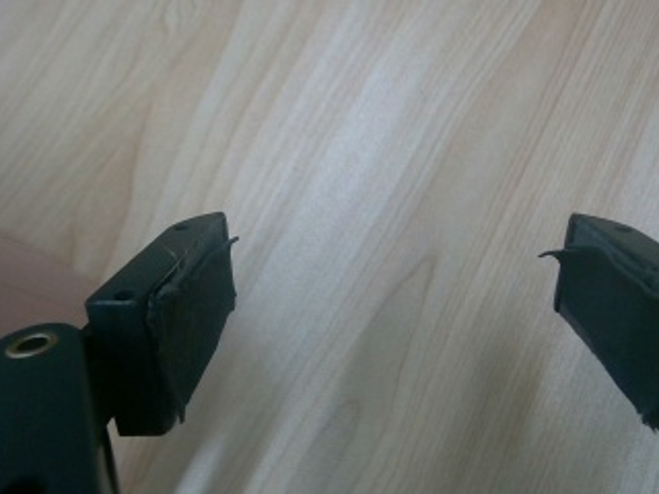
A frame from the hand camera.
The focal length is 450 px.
more remote of the point at (513, 196) and the point at (7, 126) = point at (7, 126)
camera depth of the point at (118, 192) (mm) = 183
nearest pick (the point at (555, 79), the point at (83, 151)) = point at (555, 79)
spatial distance the point at (118, 192) to the point at (83, 151) (mm) = 30
